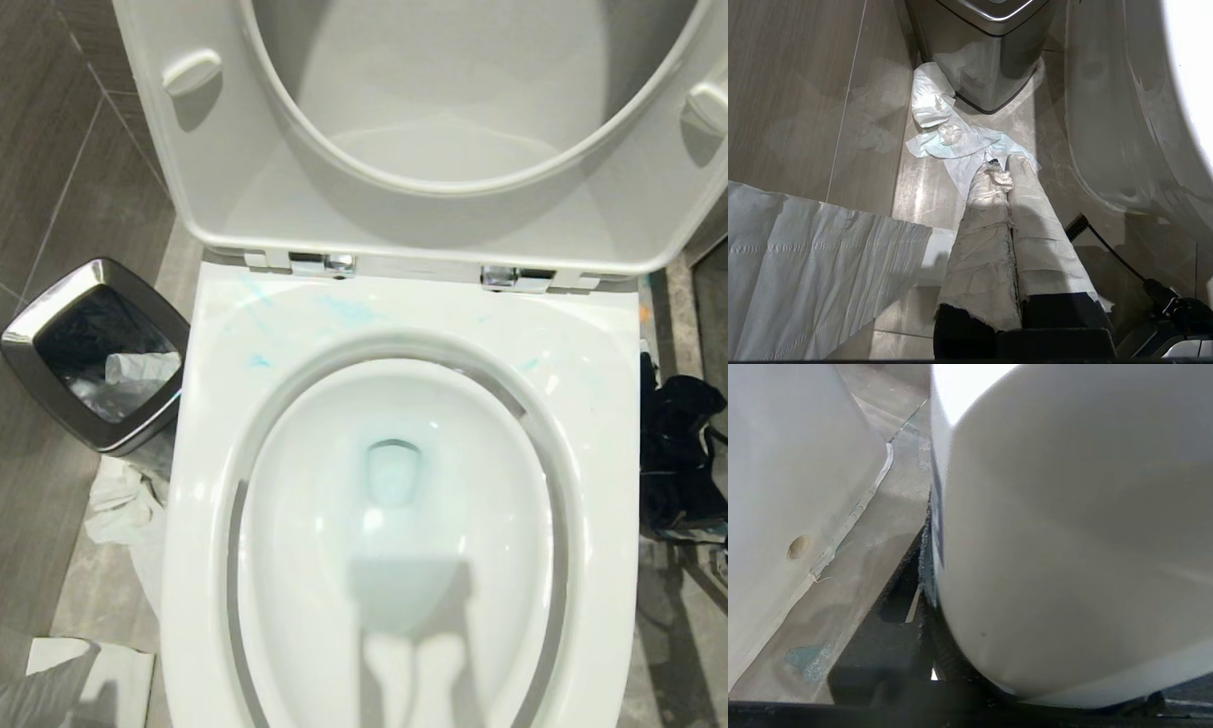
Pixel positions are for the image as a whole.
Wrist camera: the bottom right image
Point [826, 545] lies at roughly 10 inches from the camera.
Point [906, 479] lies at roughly 13 inches from the camera.
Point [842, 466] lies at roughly 10 inches from the camera.
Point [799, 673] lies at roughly 9 inches from the camera.
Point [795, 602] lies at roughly 10 inches from the camera.
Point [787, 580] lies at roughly 9 inches from the camera.
